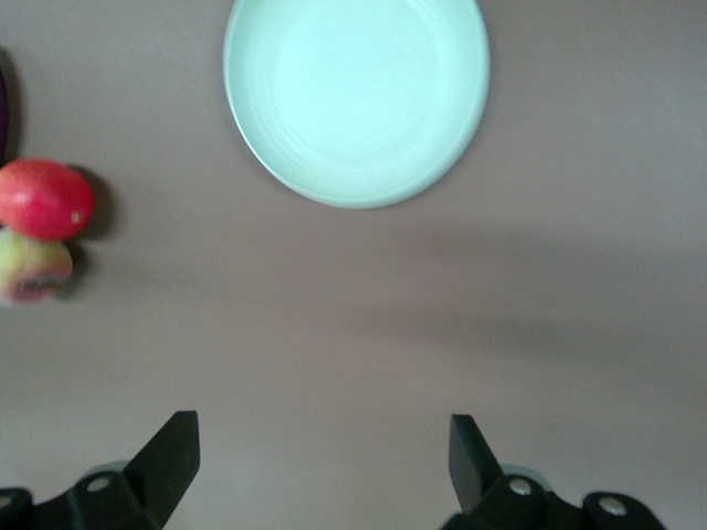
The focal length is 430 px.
Query: For avoiding the mint green plate at pixel (357, 96), which lateral direction is correct for the gripper?
Result: left
Query: In this photo, would you say the mint green plate at pixel (357, 96) is down or up from the red apple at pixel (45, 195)?
Result: up
Query: Taking the mint green plate at pixel (357, 96) as the fixed target, in which direction, right or left, must the red apple travel within the frame?
Result: right
